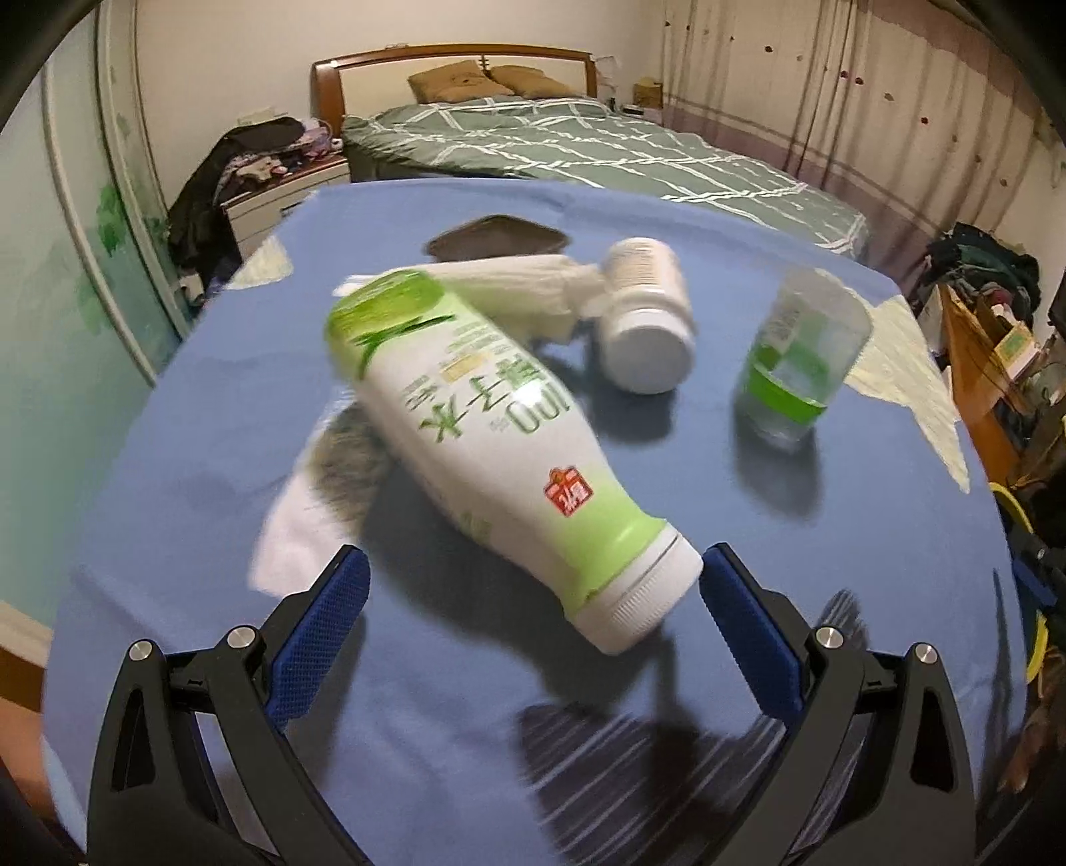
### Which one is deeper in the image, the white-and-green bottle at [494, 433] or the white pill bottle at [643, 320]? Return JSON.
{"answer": "white pill bottle"}

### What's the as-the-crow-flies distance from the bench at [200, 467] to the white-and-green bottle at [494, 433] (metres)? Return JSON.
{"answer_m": 0.153}

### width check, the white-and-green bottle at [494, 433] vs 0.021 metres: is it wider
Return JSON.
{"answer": true}

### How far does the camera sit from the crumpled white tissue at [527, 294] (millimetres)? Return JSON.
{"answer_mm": 151}

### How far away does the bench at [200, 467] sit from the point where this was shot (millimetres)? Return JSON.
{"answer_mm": 147}

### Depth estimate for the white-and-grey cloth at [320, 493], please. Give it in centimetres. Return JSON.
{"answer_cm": 14.5}

